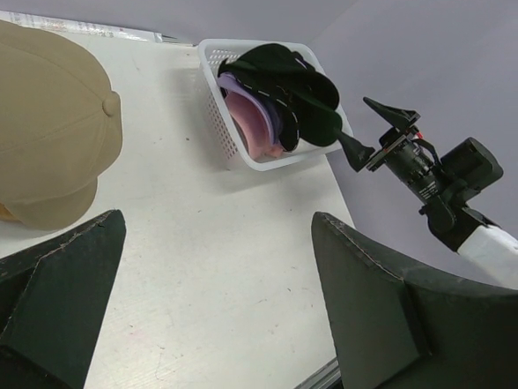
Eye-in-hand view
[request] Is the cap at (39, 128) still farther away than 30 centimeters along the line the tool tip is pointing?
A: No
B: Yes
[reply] A
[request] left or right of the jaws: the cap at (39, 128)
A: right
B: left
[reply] B
